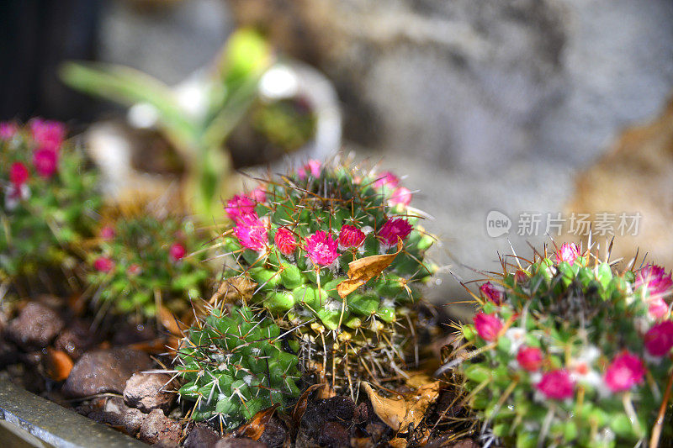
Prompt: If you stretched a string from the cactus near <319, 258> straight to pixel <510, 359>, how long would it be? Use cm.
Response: Around 9 cm, point to point.

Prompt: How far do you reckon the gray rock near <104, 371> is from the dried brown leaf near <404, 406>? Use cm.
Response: Estimated: 15 cm.

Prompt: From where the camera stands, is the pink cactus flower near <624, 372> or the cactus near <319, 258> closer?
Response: Closer: the pink cactus flower

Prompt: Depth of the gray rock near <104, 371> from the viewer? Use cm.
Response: Estimated at 32 cm.

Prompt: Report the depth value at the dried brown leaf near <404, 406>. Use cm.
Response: Depth: 30 cm.

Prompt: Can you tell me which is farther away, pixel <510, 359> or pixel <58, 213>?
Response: The more distant is pixel <58, 213>.

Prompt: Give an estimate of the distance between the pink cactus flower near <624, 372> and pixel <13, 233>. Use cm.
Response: Close to 35 cm.

